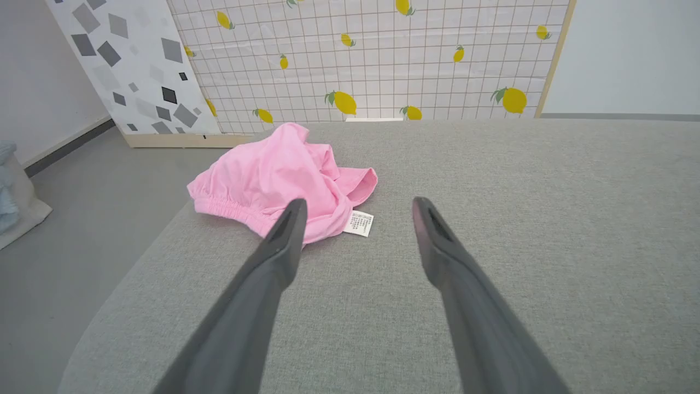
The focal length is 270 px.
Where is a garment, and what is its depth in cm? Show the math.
Pixel: (275, 170)
Edge pixels: (254, 231), (307, 143)
Size in the image = sqrt((307 - 254)**2 + (231 - 143)**2) = 103 px
True size ~ 10.4 cm
Distance from the camera = focal length * true size / size in the image = 270 * 10.4 / 103 = 27.3 cm
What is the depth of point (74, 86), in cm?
138.7
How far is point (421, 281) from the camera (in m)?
0.231
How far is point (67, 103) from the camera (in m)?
1.364
